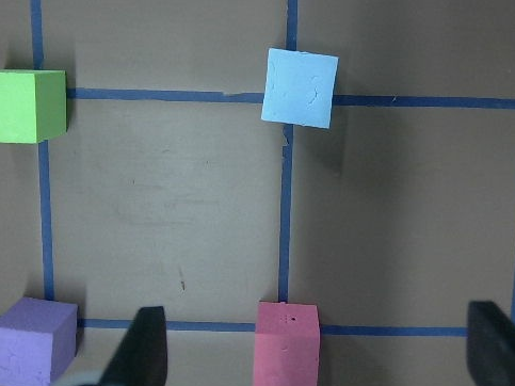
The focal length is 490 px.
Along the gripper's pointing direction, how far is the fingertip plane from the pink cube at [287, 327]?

28.6cm

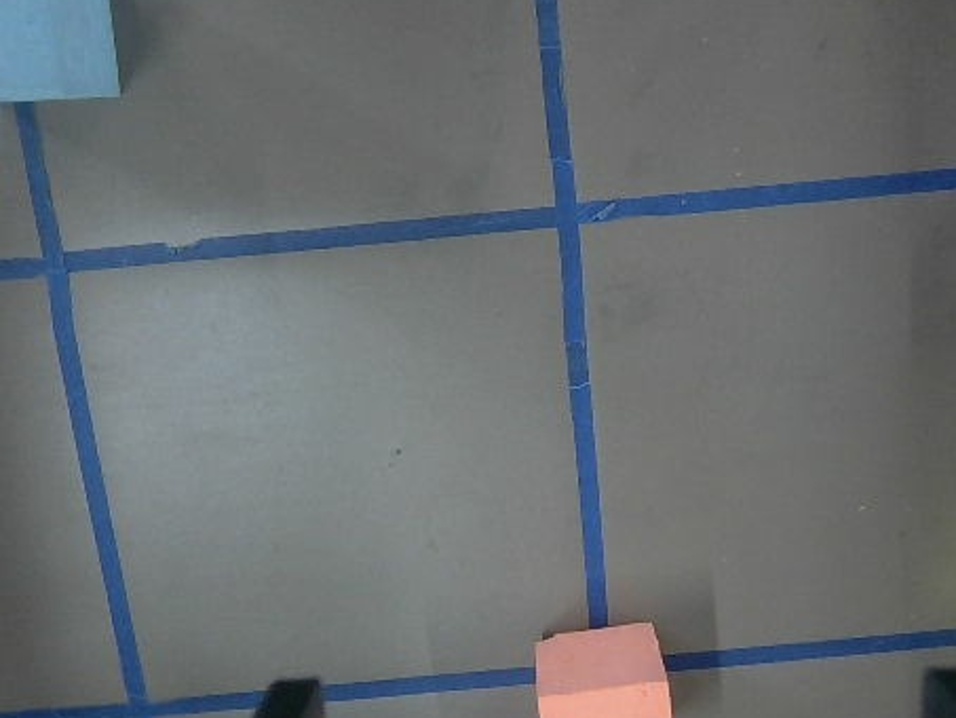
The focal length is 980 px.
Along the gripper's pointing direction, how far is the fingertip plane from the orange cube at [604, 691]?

27.6cm

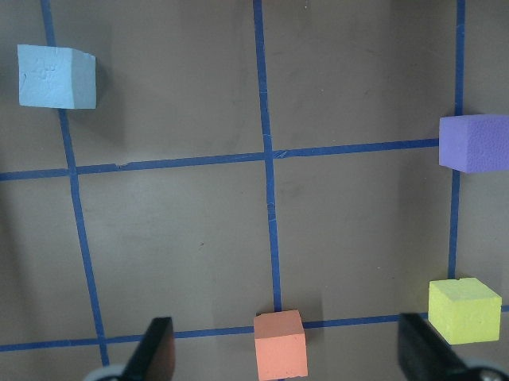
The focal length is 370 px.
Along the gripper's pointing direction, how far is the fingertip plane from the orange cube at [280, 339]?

26.8cm

